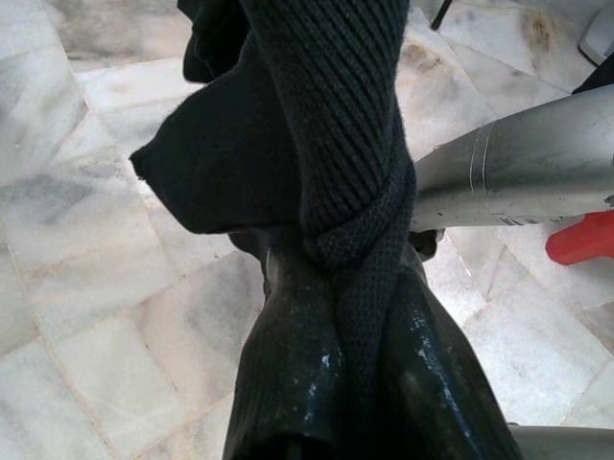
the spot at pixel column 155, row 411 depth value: 28.1 in
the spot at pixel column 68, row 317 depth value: 29.5 in
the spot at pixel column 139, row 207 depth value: 32.9 in
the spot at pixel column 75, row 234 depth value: 31.6 in
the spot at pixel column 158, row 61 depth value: 37.4 in
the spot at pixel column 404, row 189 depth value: 2.6 in
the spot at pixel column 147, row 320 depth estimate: 30.1 in
